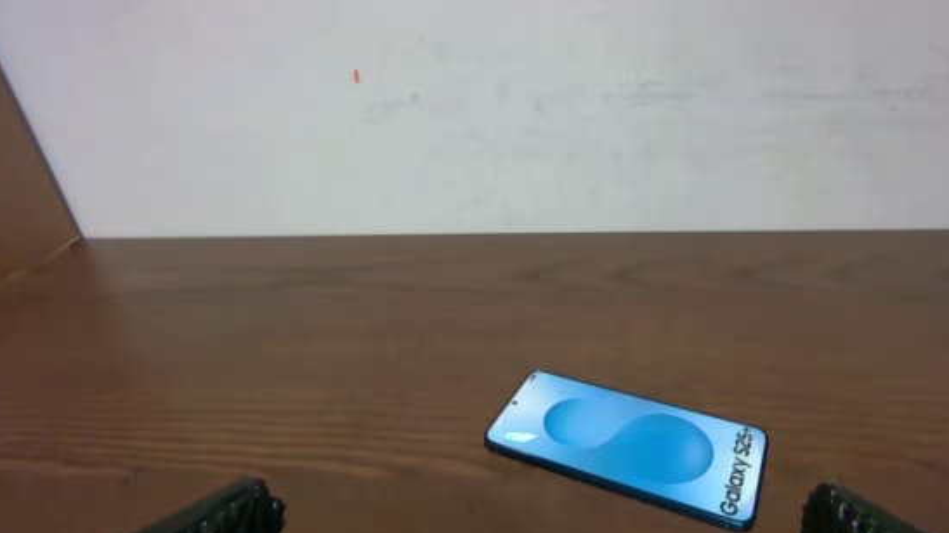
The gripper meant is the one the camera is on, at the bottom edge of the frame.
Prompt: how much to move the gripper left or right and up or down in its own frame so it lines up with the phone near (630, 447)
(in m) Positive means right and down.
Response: (0.051, 0.142)

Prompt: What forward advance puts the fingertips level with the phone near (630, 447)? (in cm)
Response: 19.0

